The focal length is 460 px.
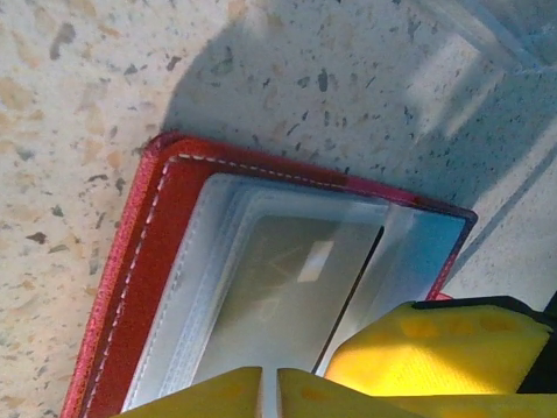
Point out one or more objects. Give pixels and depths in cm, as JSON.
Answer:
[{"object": "red cover", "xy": [153, 261], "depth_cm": 7.7}]

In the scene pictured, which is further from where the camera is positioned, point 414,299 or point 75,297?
point 414,299

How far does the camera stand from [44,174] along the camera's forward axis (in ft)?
0.21

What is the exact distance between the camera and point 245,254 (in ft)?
0.29

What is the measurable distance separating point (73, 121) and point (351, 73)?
6.3cm

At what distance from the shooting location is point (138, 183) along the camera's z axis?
0.07 meters

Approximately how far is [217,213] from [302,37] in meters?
0.04

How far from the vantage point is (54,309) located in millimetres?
76

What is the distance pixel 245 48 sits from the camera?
0.263 ft

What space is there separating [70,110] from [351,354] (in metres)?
0.10

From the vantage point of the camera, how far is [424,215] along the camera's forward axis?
0.15 metres

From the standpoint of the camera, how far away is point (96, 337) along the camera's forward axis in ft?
0.25

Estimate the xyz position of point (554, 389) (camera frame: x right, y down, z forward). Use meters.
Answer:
(0.082, 0.054, 0.134)

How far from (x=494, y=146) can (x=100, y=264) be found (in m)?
0.17

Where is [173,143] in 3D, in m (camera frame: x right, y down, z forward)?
(-0.016, -0.010, 0.070)

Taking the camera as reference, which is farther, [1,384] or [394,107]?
[394,107]

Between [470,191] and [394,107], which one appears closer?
[394,107]

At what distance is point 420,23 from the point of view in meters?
0.11
